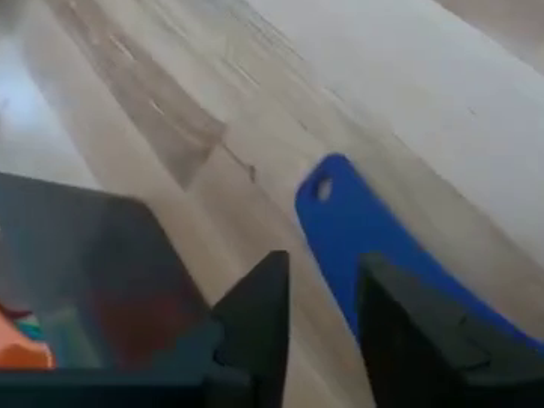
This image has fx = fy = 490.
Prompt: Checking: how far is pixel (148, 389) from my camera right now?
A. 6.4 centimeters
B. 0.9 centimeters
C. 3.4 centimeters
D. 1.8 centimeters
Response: C

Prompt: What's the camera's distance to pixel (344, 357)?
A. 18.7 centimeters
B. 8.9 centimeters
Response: A

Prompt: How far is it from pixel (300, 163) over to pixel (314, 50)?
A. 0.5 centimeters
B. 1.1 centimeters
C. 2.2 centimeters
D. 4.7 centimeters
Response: D

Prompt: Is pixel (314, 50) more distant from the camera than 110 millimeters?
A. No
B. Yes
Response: B

